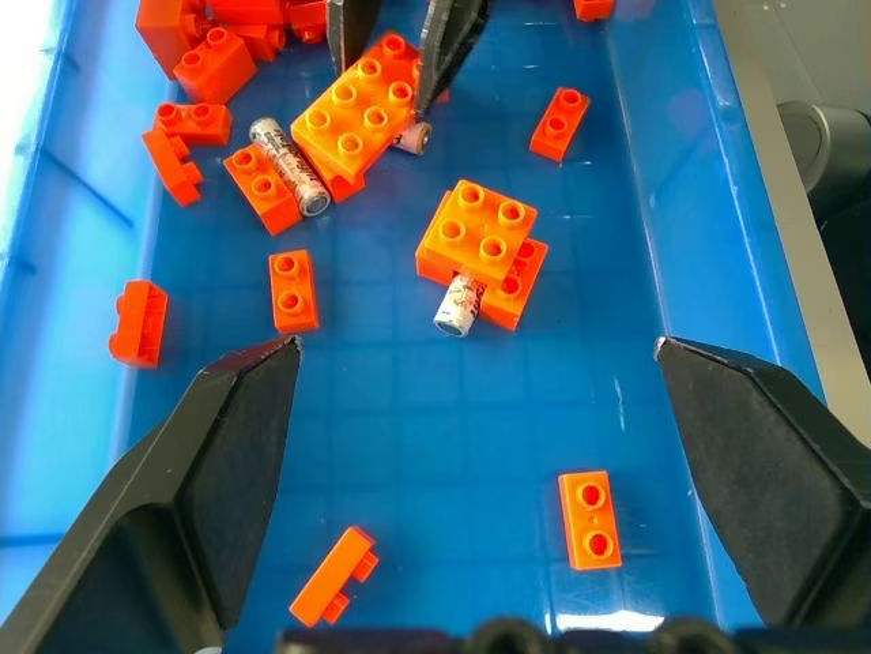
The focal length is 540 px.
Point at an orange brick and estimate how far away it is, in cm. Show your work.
Pixel: (585, 491)
Edge pixels: (583, 472), (596, 568)
Span in the image = √((596 - 583)² + (568 - 472)²) = 97 px
True span ≈ 3.0 cm
Depth = focal length × true span / span in the image = 540 × 3.0 / 97 = 16.7 cm
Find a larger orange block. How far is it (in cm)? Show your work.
Pixel: (143, 303)
Edge pixels: (131, 365), (146, 281)
Span in the image = √((146 - 131)² + (365 - 281)²) = 85 px
True span ≈ 3.2 cm
Depth = focal length × true span / span in the image = 540 × 3.2 / 85 = 20.3 cm
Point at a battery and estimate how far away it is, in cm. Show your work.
Pixel: (313, 196)
Edge pixels: (258, 120), (322, 212)
Span in the image = √((322 - 258)² + (212 - 120)²) = 112 px
True span ≈ 4.6 cm
Depth = focal length × true span / span in the image = 540 × 4.6 / 112 = 22.2 cm
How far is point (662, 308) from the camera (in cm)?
20.7
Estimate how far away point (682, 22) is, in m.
0.183
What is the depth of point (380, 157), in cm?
23.0
